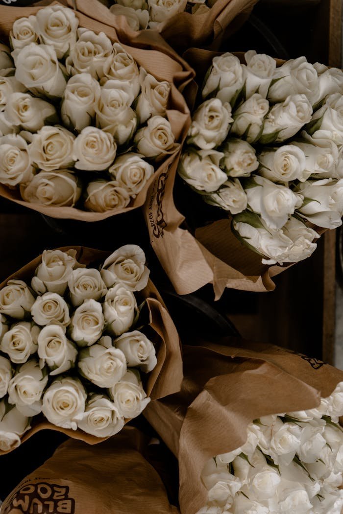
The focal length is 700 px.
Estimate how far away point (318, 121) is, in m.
0.62
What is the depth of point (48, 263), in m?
0.64
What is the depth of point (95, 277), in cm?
63.3
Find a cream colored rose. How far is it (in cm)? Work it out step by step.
Pixel: (53, 188)
Edges: (20, 191), (81, 186)
Span in the image = √((81 - 20)² + (191 - 186)²) = 61 px
Physical span ≈ 5.2 cm
Depth = focal length × physical span / span in the image = 700 × 5.2 / 61 = 59.7 cm
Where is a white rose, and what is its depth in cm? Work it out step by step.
Pixel: (116, 112)
Edges: (110, 80), (122, 144)
Span in the image = √((122 - 110)² + (144 - 80)²) = 65 px
Physical span ≈ 5.5 cm
Depth = focal length × physical span / span in the image = 700 × 5.5 / 65 = 59.2 cm
